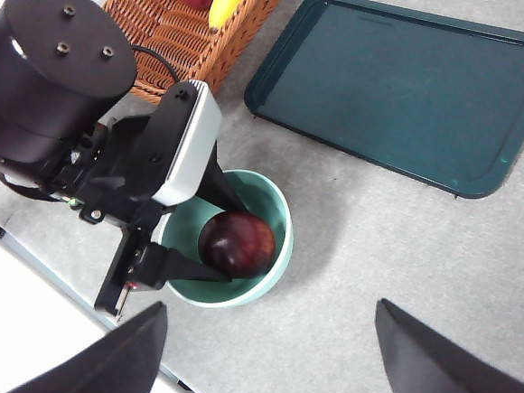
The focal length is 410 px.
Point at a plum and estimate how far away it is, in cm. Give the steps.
Location: (238, 242)
Edge pixels: (198, 246), (275, 246)
Size in the image = 275 − 198 = 77 px
Real size ≈ 6.2 cm
Distance = focal length × real size ÷ size in the image = 410 × 6.2 ÷ 77 = 33.0 cm
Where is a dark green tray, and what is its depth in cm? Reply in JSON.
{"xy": [408, 90], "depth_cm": 38.4}
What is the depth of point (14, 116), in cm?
17.6
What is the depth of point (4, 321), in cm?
44.7
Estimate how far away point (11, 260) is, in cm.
47.7
